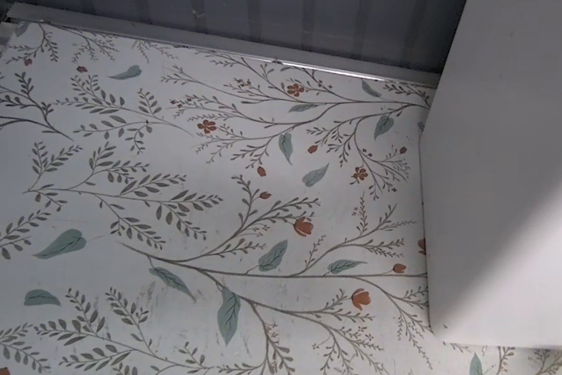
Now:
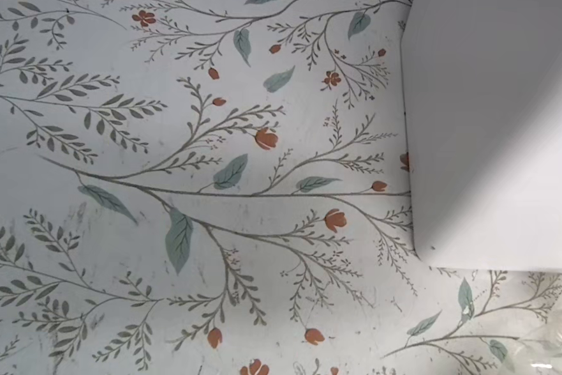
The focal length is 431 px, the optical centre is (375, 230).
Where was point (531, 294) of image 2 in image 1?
[536, 369]
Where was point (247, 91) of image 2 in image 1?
[288, 185]
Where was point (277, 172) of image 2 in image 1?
[311, 255]
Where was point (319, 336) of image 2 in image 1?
out of view
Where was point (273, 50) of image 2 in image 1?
[311, 150]
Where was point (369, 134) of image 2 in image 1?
[391, 222]
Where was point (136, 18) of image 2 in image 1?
[200, 126]
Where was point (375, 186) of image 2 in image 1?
[396, 268]
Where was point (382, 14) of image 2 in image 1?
[404, 116]
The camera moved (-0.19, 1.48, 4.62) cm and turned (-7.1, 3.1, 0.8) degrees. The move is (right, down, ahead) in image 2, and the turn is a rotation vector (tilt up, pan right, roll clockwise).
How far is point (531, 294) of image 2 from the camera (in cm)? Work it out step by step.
In image 1: (536, 369)
Lens distortion: small, but non-square pixels can throw off triangulation
Depth by eye: about 30.7 cm
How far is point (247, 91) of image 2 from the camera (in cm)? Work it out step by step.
In image 1: (288, 185)
Lens distortion: small, but non-square pixels can throw off triangulation
Depth by eye: about 31.6 cm
